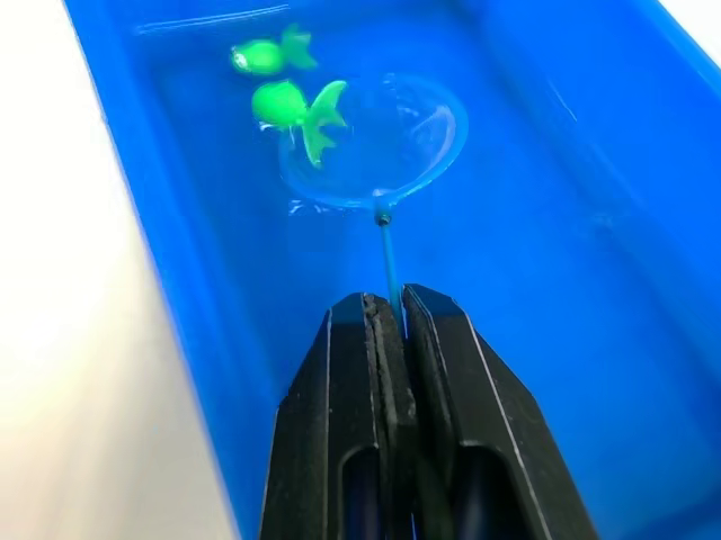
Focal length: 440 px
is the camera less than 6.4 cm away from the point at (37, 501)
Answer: Nope.
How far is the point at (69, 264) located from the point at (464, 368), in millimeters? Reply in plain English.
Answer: The estimated distance from the point at (464, 368) to the point at (69, 264) is 170 mm.
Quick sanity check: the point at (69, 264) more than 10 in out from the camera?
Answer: Nope.
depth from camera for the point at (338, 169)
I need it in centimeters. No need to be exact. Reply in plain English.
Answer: Along the camera's viewing axis, the point at (338, 169) is 17 cm out.
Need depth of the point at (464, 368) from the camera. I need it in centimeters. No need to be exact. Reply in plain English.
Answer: The point at (464, 368) sits 6 cm from the camera.
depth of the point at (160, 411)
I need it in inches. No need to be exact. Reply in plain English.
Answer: The point at (160, 411) is at a depth of 6 in.
